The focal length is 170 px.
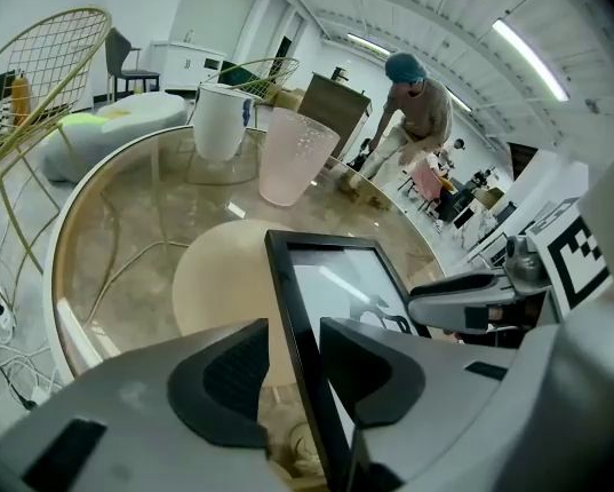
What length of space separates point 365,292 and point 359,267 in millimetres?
24

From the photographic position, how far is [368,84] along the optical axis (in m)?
3.641

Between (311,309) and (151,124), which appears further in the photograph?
(151,124)

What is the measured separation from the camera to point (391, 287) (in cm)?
15.9

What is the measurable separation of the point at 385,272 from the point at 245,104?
250 millimetres

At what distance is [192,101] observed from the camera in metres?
1.622

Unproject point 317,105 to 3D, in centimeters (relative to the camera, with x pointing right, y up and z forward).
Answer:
(9.6, 104.3, 106.7)

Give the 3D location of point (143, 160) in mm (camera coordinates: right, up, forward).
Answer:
(-240, 125, 174)

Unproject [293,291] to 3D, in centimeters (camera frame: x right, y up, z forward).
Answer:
(-0.9, -3.2, 12.1)

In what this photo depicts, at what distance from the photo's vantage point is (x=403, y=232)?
1.346 feet

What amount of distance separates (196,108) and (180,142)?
0.119m

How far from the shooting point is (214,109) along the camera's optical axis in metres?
0.150

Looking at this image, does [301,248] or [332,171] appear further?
[332,171]

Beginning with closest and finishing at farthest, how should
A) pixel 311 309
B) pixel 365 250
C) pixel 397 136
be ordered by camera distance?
pixel 311 309
pixel 365 250
pixel 397 136

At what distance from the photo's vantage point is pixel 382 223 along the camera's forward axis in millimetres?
450

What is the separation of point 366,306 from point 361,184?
16.17 inches

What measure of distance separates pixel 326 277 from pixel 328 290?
1.0cm

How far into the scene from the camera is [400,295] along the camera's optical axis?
15.7cm

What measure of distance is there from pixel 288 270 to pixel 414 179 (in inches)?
122.87

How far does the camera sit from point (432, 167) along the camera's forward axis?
2191 millimetres

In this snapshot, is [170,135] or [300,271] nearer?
[300,271]

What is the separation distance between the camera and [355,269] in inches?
6.07

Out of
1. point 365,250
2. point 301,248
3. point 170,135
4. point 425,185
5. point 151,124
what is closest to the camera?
point 301,248
